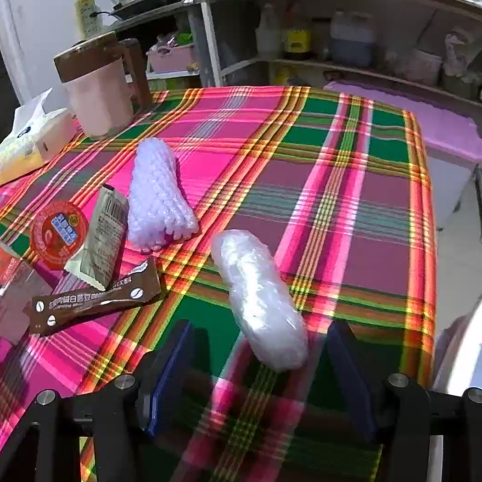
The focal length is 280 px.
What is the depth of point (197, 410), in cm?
10.7
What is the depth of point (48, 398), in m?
0.06
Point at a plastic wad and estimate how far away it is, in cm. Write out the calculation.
Position in the image: (260, 295)
Opposite edges: (232, 313), (286, 286)
Apparent span = sqrt((286 - 232)^2 + (313 - 286)^2) = 60 px
True span ≈ 2.7 cm
Depth = focal length * true span / apparent span = 280 * 2.7 / 60 = 12.6 cm
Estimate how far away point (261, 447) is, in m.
0.10
